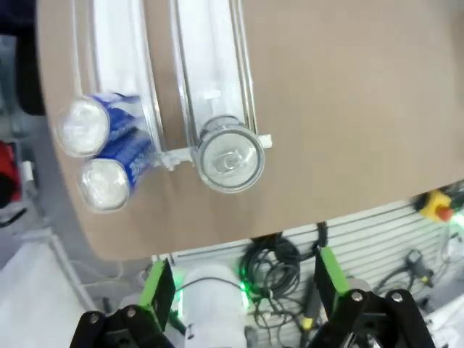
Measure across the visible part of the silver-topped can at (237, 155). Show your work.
Actual size ≈ 5.4 cm
Opposite edges: (197, 149), (264, 160)
Size in the image = √((264 − 197)² + (160 − 149)²) = 68 px
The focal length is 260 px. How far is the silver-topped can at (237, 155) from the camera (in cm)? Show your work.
Distance = focal length × actual size ÷ size in the image = 260 × 5.4 ÷ 68 = 20.6 cm
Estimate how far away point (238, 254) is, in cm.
57.2
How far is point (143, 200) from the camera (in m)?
0.36
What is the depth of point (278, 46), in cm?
31.2
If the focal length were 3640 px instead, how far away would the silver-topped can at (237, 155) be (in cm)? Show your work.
Distance = focal length × actual size ÷ size in the image = 3640 × 5.4 ÷ 68 = 289.1 cm
